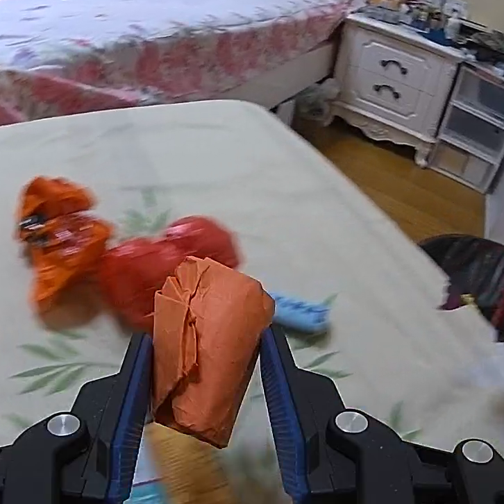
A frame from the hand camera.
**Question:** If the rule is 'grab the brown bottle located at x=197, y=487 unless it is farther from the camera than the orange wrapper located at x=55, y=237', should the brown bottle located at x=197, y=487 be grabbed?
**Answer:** Yes

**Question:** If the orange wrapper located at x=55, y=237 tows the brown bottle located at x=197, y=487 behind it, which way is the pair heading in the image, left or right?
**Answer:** Left

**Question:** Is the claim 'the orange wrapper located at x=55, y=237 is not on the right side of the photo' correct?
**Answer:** Yes

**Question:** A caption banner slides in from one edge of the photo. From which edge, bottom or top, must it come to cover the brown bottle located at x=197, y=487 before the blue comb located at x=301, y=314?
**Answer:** Bottom

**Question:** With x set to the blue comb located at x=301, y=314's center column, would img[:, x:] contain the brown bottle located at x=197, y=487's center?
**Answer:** No

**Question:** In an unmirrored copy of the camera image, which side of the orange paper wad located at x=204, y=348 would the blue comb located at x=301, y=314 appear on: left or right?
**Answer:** Right

